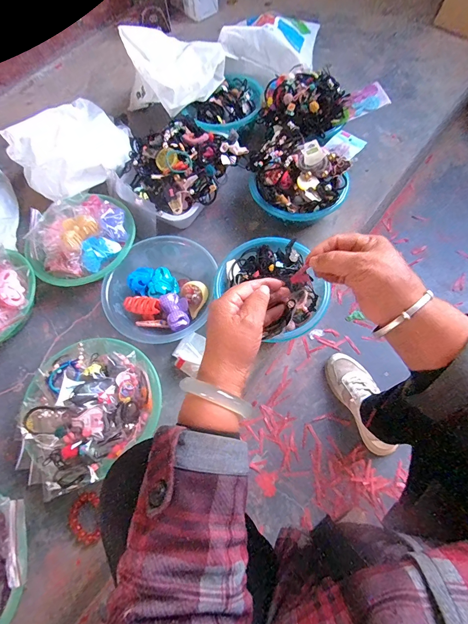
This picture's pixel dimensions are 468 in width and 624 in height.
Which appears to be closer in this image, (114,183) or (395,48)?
(114,183)

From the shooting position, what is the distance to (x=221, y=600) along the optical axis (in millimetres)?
242

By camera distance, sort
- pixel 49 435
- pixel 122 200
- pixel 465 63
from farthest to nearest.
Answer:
pixel 465 63 → pixel 122 200 → pixel 49 435

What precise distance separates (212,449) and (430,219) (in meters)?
1.07

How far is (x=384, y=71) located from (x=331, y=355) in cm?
95.4

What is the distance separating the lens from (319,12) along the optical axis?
3.778 feet

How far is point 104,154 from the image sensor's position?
0.78m

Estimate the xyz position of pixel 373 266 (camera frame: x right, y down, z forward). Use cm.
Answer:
(13.0, -4.2, 29.3)

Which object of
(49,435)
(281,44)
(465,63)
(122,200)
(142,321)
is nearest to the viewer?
(49,435)

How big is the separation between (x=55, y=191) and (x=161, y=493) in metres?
0.77

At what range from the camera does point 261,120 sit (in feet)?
2.69

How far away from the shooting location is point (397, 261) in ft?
0.98

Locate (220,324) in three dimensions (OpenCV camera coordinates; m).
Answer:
(-0.013, 0.012, 0.301)

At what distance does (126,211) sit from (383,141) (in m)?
0.74

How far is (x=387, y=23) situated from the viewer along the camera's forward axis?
1124 millimetres

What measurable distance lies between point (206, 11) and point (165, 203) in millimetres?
1000

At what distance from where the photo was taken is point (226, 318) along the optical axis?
11.94 inches

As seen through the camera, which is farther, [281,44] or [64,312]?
[281,44]

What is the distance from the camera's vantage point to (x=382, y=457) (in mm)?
725

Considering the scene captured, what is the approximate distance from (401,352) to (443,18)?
1498 mm

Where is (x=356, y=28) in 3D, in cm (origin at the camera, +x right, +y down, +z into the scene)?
(43.1, -99.8, 110.6)

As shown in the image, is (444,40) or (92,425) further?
(444,40)

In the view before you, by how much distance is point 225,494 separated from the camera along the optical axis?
26.9cm
